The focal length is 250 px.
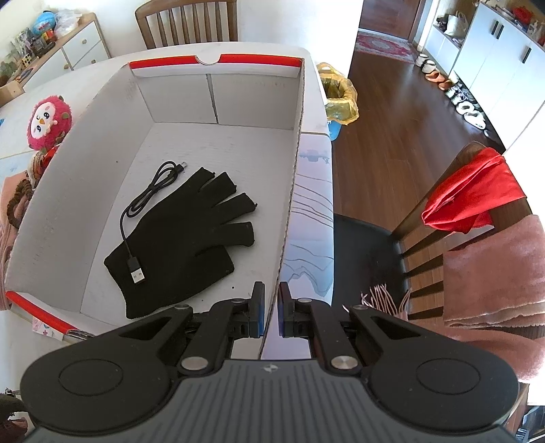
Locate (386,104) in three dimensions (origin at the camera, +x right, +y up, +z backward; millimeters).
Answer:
(780, 824, -1430)

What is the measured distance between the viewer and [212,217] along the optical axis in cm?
24.5

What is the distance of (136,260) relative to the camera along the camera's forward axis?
0.739 feet

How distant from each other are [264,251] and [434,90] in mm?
2254

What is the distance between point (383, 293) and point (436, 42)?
263.9cm

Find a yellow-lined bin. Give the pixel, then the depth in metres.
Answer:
[341, 98], 1.004 metres

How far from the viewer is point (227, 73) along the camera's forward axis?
0.740ft

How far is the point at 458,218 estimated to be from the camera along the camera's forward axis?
0.339 metres

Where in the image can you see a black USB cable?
(150,194)

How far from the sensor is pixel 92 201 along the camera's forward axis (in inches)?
8.69

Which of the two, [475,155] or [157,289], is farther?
[475,155]

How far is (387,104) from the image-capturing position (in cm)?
143.0

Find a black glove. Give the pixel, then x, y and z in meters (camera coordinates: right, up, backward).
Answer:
(191, 238), at (-0.075, -0.010, -0.234)

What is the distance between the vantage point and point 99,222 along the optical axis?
237mm

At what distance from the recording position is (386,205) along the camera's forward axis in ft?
3.580

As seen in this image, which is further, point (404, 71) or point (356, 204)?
point (404, 71)

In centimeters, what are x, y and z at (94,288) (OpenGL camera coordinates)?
(-18.6, -6.5, -21.8)

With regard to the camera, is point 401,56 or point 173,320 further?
point 401,56

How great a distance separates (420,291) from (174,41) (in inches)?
52.32

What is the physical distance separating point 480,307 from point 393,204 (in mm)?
888
